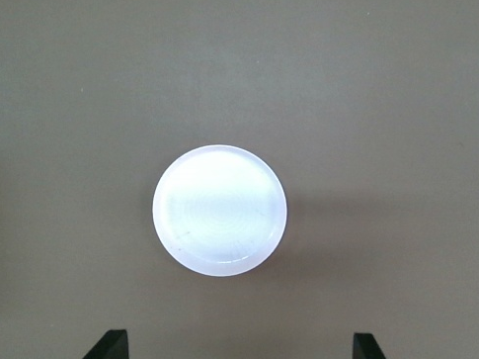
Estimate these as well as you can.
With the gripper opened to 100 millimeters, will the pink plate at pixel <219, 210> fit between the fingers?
No
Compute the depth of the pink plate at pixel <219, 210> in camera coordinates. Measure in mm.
539 millimeters
